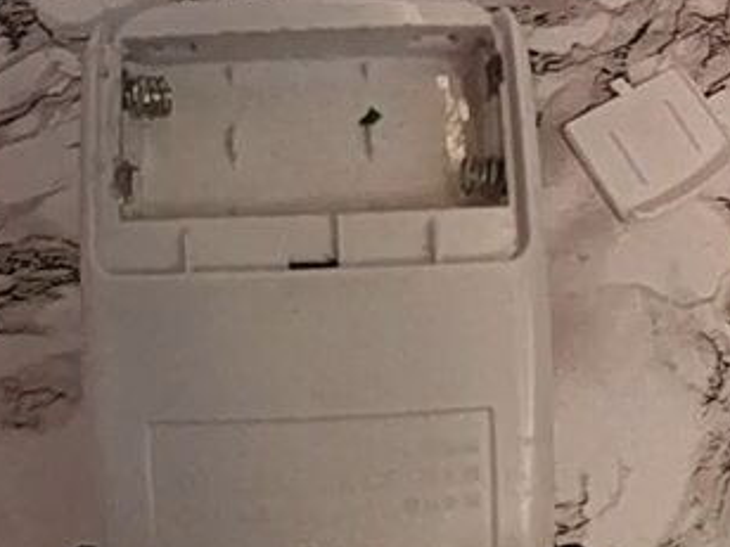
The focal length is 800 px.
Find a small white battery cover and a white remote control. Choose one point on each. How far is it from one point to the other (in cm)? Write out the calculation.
Small white battery cover: at (645, 147), depth ~ 21.1 cm
White remote control: at (321, 399), depth ~ 8.5 cm
Offset in the image plane ~ 9.6 cm
Depth offset = 21.1 - 8.5 = 12.6 cm
Total distance = sqrt(offset in the image plane**2 + depth offset**2) = sqrt(9.6**2 + 12.6**2) = 15.8 cm
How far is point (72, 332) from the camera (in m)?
0.178
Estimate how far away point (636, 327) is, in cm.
19.2
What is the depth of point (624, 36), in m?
0.228
